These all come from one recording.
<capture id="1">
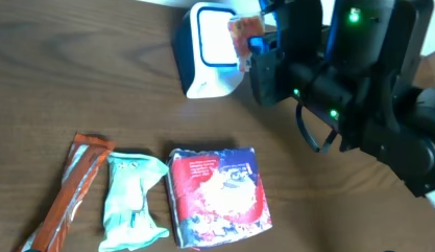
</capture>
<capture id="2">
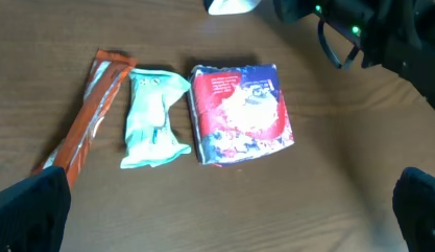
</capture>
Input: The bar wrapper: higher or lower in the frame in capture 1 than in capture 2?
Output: lower
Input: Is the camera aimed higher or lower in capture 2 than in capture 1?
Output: lower
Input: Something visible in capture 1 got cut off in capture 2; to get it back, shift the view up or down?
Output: up
